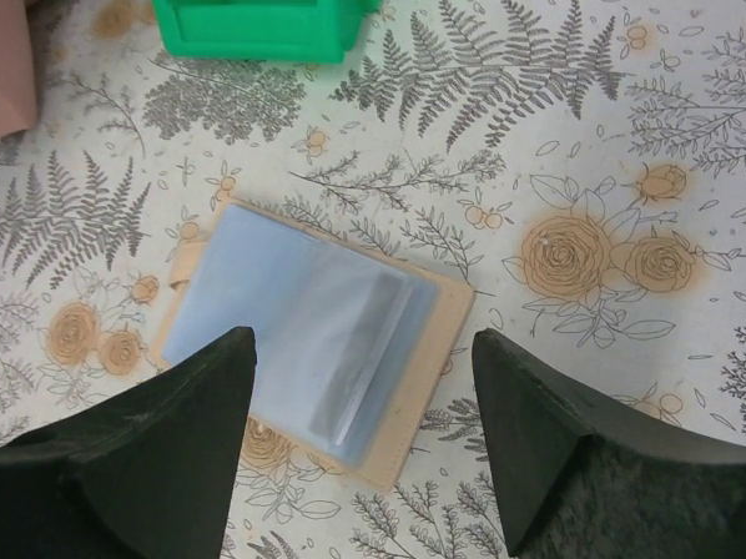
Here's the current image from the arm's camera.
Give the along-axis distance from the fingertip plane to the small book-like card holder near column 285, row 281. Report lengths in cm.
roughly 9.9 centimeters
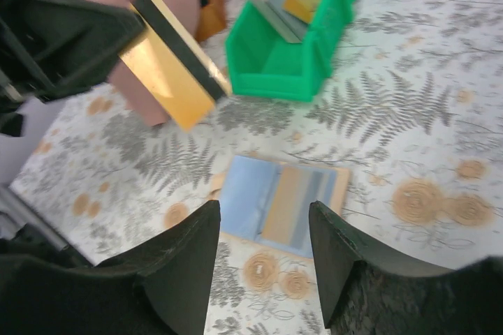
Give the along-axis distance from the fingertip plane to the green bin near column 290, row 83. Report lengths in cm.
roughly 22.3 centimeters
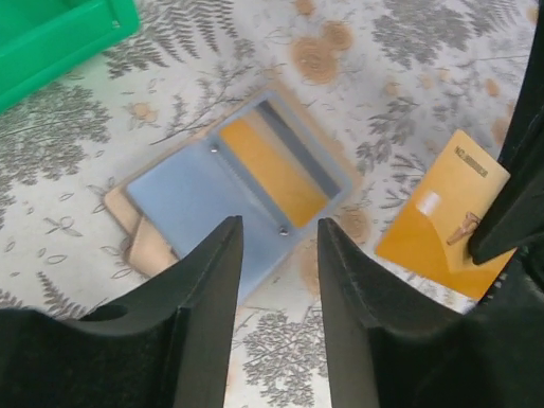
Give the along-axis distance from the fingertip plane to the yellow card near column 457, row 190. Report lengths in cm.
roughly 2.2 centimeters
